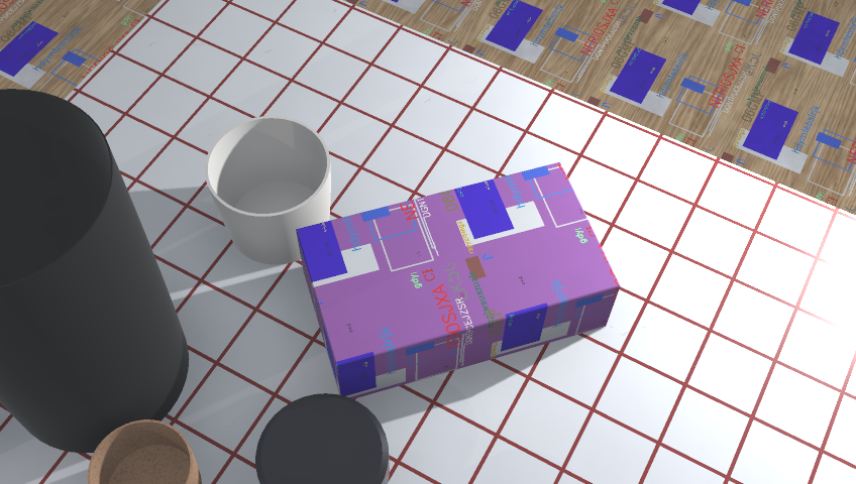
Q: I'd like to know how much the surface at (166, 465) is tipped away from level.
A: Roughly 0°.
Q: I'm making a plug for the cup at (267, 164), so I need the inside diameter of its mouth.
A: Roughly 8.4 centimetres.
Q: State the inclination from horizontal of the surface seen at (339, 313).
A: Roughly 0°.
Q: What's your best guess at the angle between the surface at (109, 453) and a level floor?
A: Roughly 88°.
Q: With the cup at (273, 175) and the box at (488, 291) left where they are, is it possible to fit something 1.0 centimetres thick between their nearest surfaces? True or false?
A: False.
